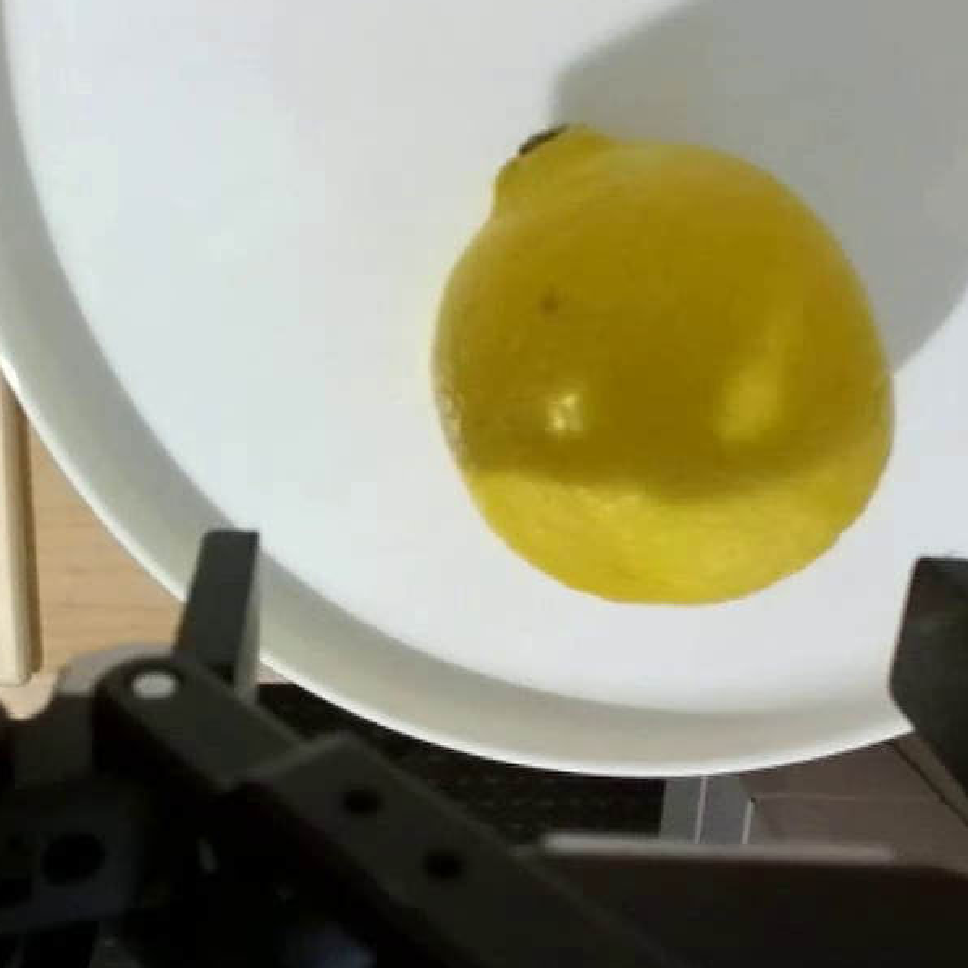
Input: Camera directions only: what left/right, up/down and forward/back move takes the lemon at <663, 378> to the bare plate at <249, 185>? Give it in cm.
Output: 5.9 left / 3.5 up / 4.6 forward
Input: Is the lemon too wide for a 2.7 centimetres grip? True or false?
Output: True.
